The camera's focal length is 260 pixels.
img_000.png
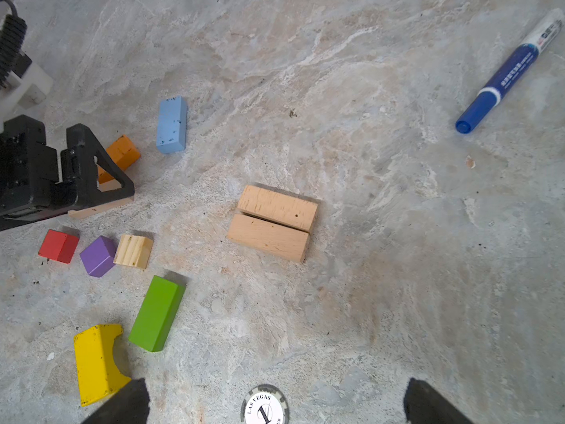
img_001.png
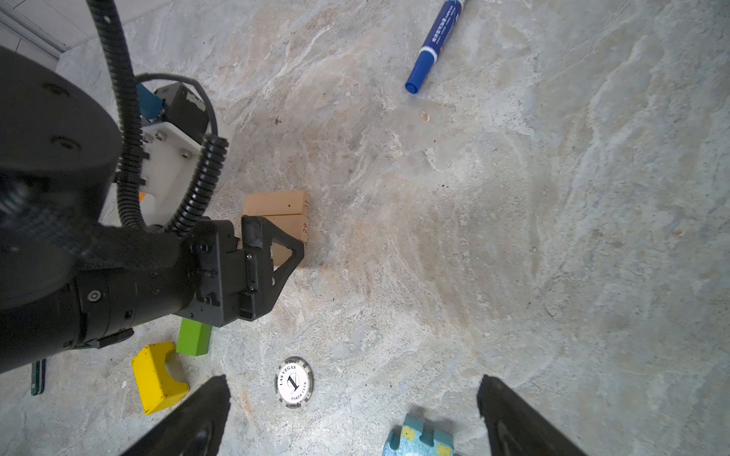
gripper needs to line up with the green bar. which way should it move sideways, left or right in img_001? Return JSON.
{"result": "left"}
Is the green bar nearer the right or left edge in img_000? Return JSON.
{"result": "left"}
